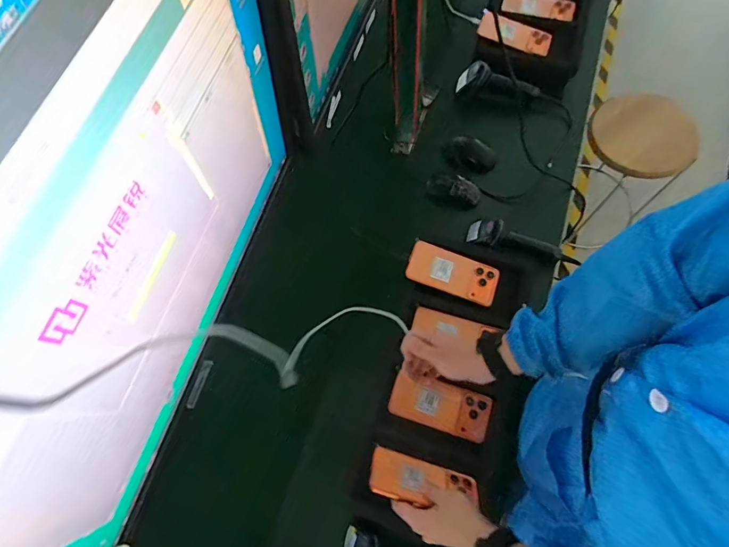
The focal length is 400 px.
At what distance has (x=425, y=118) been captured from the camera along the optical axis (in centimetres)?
92.4

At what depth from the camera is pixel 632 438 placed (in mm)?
371

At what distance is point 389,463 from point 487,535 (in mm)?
170

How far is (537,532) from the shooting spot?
53.6 centimetres

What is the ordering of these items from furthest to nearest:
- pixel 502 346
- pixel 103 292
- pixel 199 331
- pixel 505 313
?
pixel 505 313, pixel 502 346, pixel 199 331, pixel 103 292

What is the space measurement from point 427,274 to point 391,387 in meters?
0.211

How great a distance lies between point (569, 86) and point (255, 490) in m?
1.021

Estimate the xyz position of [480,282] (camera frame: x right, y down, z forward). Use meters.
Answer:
(0.212, 0.016, 0.738)

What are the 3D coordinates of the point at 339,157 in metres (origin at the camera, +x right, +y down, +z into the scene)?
(-0.047, -0.216, 0.755)

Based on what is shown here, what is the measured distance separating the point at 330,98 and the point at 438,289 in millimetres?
416

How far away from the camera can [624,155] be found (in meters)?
1.319

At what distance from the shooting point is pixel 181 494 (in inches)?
26.10

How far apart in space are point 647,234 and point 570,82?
65.2cm

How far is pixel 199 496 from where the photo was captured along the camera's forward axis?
67.0 centimetres

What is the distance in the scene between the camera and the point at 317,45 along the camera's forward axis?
34.6 cm

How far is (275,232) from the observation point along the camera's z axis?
2.259 ft

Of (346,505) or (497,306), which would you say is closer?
(346,505)

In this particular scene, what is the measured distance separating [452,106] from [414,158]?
0.481 feet

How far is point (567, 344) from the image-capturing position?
1.489 ft

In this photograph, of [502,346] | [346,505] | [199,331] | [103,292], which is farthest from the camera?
[346,505]

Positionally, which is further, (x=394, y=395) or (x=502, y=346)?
(x=394, y=395)

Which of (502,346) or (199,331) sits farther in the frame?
(502,346)

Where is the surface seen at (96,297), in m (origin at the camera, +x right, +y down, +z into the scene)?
(-0.120, 0.011, 0.181)
